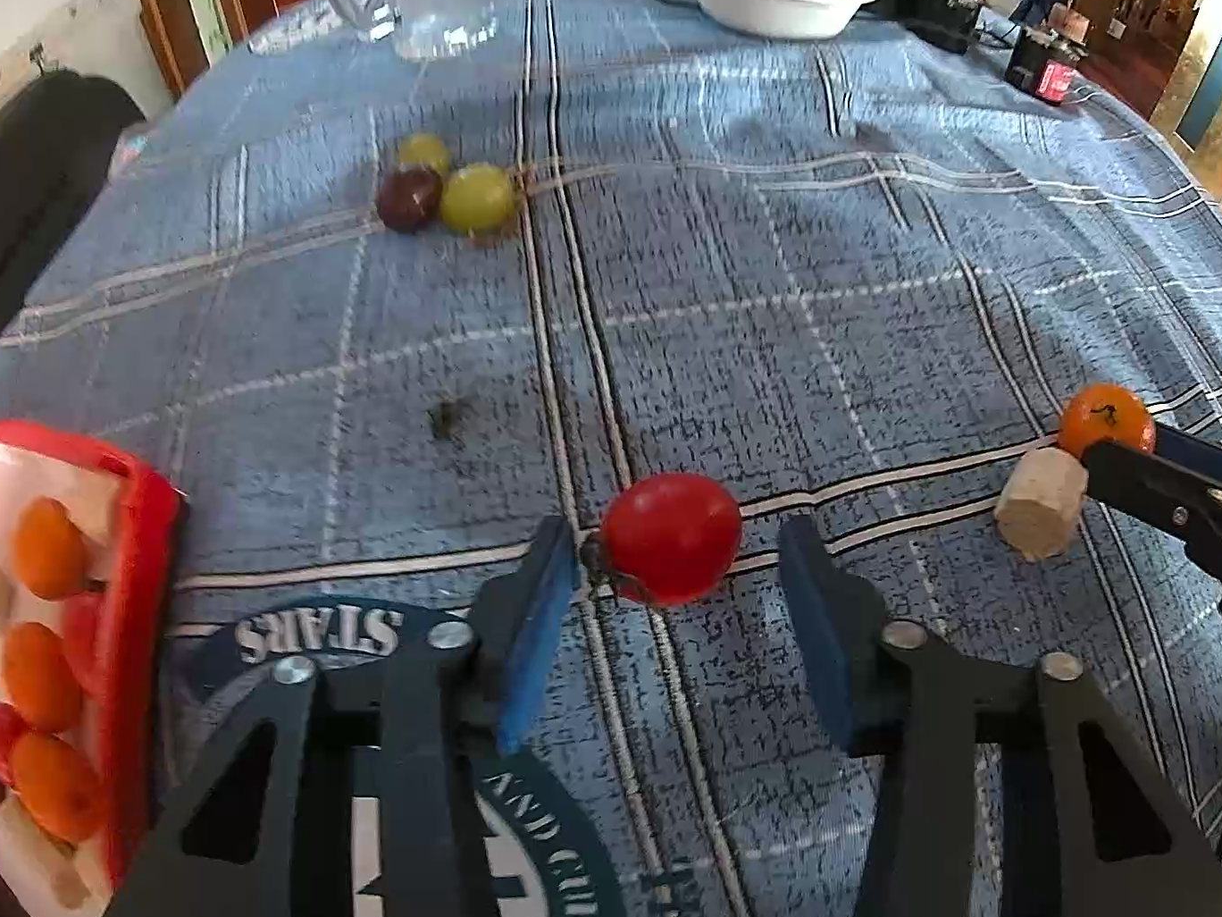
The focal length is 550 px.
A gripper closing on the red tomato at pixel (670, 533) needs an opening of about 1.2 inches.
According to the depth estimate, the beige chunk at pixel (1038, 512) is 4.8 inches from the camera.
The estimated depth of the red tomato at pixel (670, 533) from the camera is 4.3 inches.
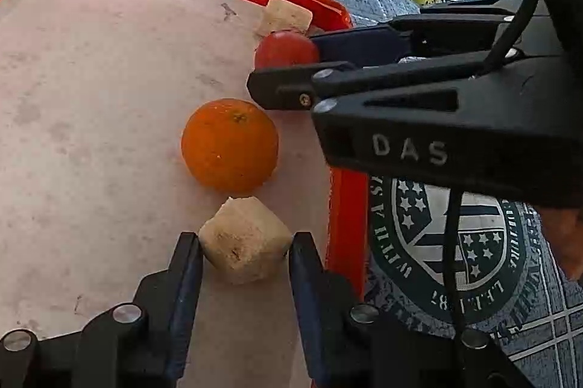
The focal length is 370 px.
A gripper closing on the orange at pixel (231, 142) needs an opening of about 1.4 inches.
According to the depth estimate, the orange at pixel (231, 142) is 4.9 inches from the camera.
